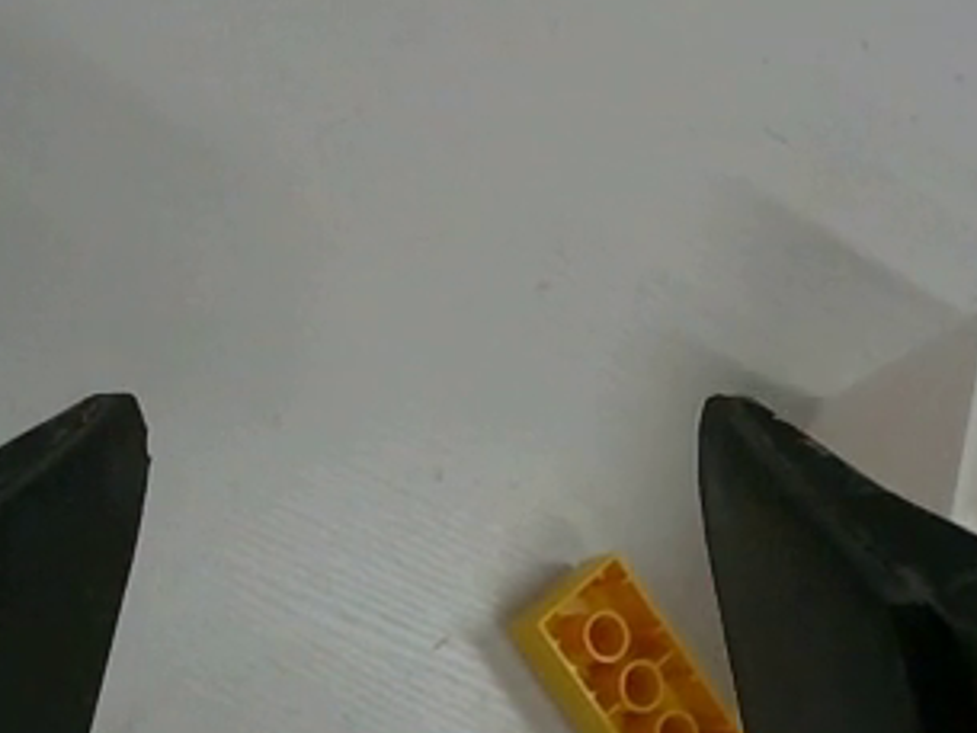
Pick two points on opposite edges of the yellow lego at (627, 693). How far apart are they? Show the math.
Physical span ≈ 3.6 cm
Endpoints: (578, 729), (687, 651)
Apparent span = √((687 - 578)² + (729 - 651)²) = 134 px
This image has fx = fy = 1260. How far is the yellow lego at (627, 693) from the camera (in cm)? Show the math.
Depth = focal length · physical span / apparent span = 1260 · 3.6 / 134 = 33.9 cm
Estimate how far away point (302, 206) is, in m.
0.359
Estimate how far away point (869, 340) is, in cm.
42.5
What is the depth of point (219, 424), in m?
0.329
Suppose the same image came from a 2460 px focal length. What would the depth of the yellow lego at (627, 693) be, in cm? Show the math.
Depth = focal length · physical span / apparent span = 2460 · 3.6 / 134 = 66.1 cm
